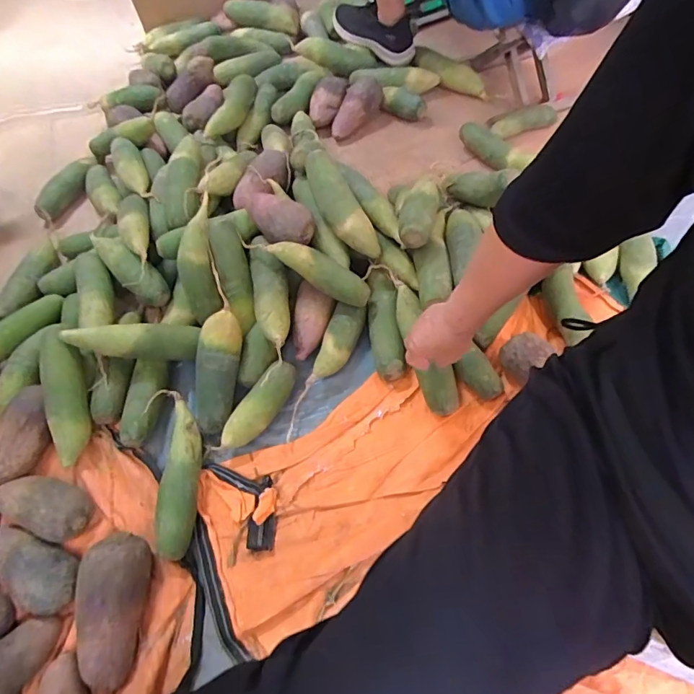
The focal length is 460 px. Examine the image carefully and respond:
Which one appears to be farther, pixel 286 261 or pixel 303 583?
pixel 286 261

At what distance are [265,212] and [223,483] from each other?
436 mm

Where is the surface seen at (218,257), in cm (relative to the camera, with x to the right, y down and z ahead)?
(-20.8, -14.4, 74.5)

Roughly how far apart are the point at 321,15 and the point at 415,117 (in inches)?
18.08

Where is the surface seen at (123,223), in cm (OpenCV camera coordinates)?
(-38.4, -21.3, 78.9)

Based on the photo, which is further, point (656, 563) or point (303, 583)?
point (303, 583)

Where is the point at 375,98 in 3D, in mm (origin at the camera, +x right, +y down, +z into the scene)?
(66, -578, 1067)

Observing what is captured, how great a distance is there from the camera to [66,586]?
584 millimetres

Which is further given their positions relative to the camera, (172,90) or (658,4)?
(172,90)

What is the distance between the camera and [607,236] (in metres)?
0.326

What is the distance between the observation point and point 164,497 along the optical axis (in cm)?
62.9

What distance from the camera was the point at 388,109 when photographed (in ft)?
3.575

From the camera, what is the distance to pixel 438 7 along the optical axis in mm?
1312

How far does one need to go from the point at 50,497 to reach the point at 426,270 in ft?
2.065

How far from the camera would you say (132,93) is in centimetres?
109.8

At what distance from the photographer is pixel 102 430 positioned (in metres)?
0.725

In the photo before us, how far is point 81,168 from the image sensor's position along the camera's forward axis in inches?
39.41

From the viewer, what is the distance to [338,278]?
744 millimetres

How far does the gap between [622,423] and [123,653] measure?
0.609 metres

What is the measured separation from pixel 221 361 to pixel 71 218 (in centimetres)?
60.6

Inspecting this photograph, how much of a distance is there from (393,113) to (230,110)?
38.0 cm

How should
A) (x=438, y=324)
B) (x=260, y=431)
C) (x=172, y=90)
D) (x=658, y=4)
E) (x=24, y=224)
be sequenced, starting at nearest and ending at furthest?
(x=658, y=4)
(x=438, y=324)
(x=260, y=431)
(x=24, y=224)
(x=172, y=90)

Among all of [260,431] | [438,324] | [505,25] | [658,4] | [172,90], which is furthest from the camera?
[172,90]
